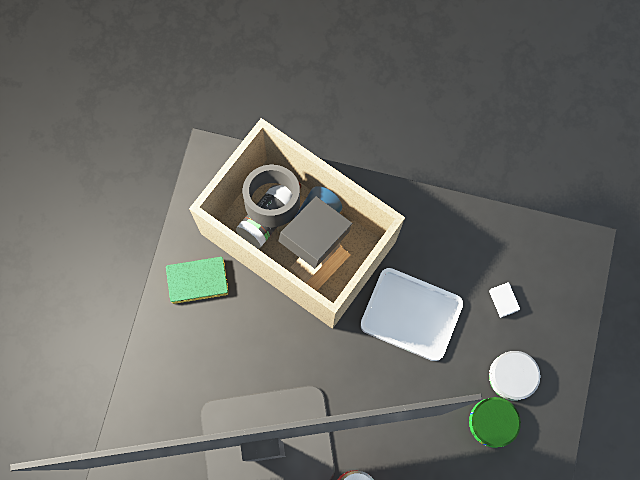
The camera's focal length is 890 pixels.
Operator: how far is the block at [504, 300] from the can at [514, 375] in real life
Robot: 0.14 m or so.
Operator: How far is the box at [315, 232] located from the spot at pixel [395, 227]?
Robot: That's roughly 0.13 m.
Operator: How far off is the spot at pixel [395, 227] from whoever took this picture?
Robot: Somewhere near 1.49 m.
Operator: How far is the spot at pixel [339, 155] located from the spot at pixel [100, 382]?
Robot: Straight line: 0.93 m.
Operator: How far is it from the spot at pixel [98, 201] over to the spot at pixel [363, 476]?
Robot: Somewhere around 1.41 m.
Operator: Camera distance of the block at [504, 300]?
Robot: The camera is 1.61 m from the block at [504, 300].
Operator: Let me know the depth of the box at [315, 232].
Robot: Depth: 1.50 m.
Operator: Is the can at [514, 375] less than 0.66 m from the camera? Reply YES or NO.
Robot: NO.
